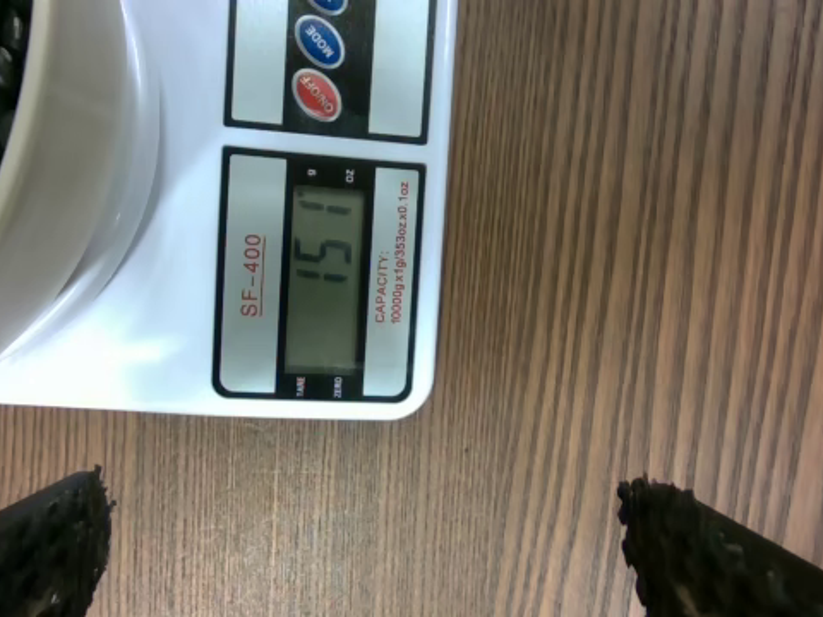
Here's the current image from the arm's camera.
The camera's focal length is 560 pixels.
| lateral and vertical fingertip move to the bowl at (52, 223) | Left by 5.3 cm; up by 4.5 cm |
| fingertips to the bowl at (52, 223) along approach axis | 1.6 cm |
